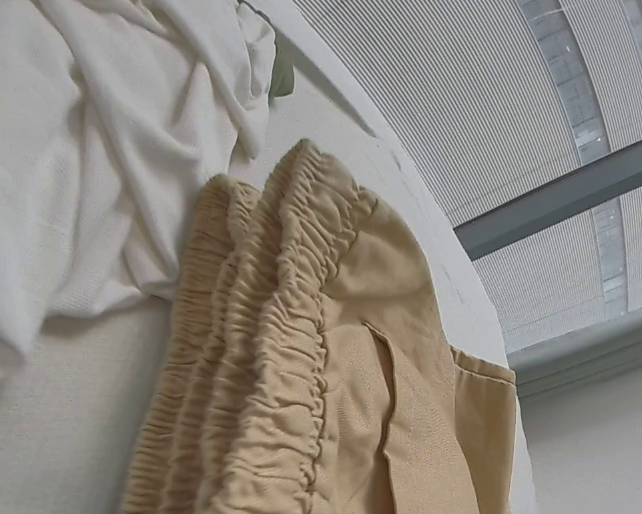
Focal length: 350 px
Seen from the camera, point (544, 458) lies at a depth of 1499 mm.
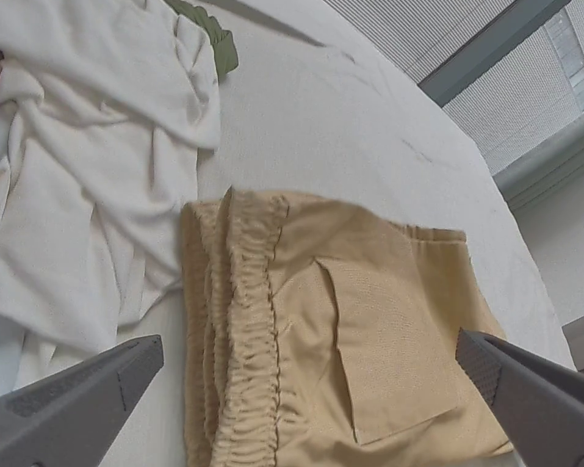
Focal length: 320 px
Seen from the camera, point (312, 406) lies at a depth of 158 mm.
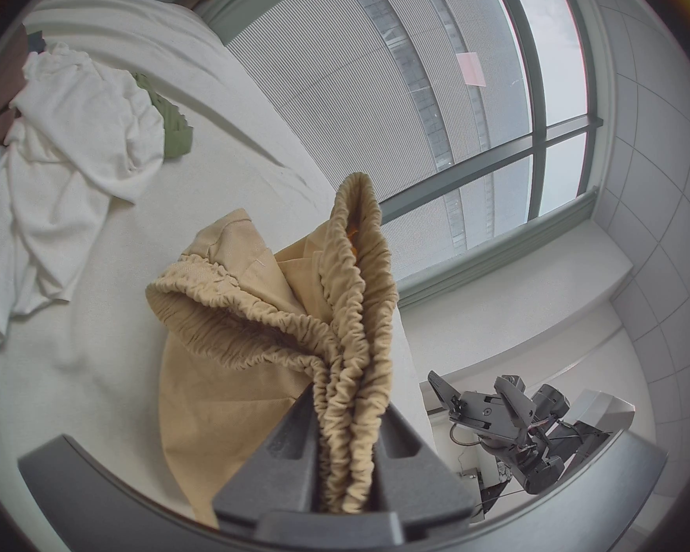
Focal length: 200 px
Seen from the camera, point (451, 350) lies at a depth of 1702 mm.
